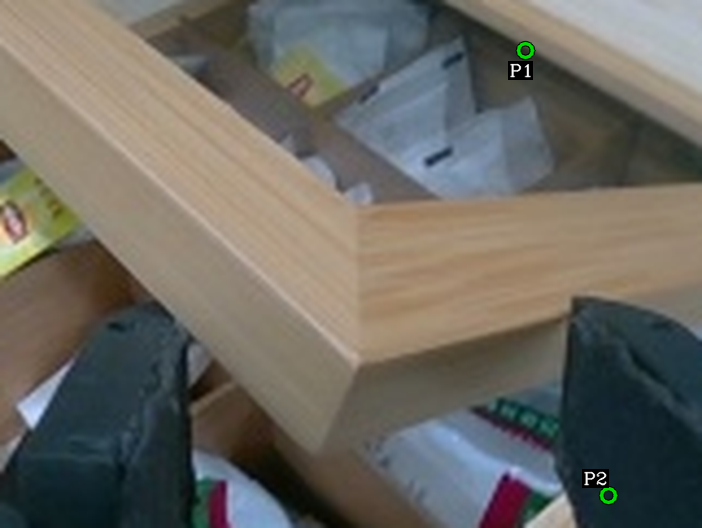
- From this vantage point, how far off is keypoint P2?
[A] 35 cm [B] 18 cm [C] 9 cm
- C
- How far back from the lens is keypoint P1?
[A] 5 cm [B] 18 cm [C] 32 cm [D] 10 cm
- C
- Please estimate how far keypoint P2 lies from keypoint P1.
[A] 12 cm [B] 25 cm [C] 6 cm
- B
